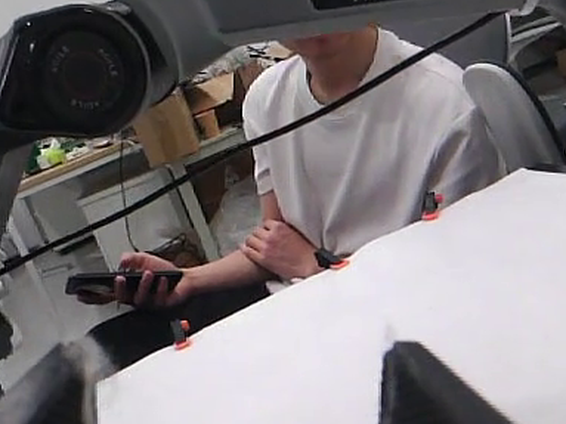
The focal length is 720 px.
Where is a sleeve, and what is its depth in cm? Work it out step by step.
Pixel: (467, 161)
Endpoints: (430, 172), (492, 141)
Span in pixels = √((492 - 430)² + (172 - 141)²) = 69 px
Physical span ≈ 8.3 cm
Distance from the camera = focal length · physical span / span in pixels = 720 · 8.3 / 69 = 86.6 cm
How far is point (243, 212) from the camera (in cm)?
253.3
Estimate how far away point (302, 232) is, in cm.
109.8
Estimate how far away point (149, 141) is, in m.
2.297
